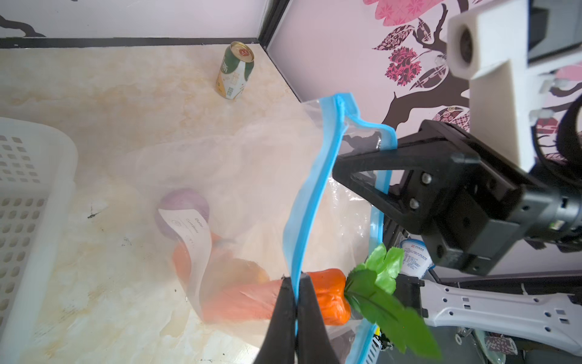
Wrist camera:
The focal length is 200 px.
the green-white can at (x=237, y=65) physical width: 6.5 cm
